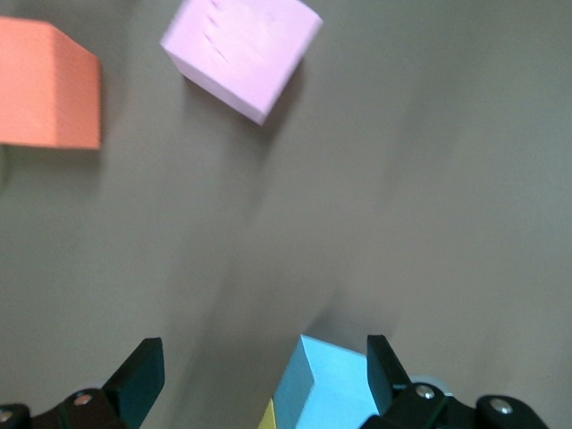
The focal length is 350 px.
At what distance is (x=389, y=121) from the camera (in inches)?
10.16

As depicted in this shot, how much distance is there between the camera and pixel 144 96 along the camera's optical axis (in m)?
0.23

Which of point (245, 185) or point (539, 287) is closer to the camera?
point (245, 185)

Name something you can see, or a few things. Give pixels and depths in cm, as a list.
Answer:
- pink foam cube (242,49): 18.4 cm

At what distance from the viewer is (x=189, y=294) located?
25.9 centimetres

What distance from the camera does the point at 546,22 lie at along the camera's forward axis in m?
0.26

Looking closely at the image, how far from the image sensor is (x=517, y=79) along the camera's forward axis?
265 mm

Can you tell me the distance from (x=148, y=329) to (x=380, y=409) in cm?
19.2

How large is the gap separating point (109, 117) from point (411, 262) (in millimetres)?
250

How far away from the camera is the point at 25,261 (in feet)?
0.79

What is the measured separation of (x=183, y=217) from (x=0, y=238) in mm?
124

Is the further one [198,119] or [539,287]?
[539,287]

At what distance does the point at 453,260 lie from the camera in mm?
285

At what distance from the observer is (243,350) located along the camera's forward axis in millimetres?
271

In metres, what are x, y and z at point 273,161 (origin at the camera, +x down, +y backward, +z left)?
(-0.040, -0.252, 0.011)

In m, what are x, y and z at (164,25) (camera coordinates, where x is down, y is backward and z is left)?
(-0.127, -0.228, 0.082)

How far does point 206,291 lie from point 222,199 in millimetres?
71

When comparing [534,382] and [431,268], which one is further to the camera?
[534,382]
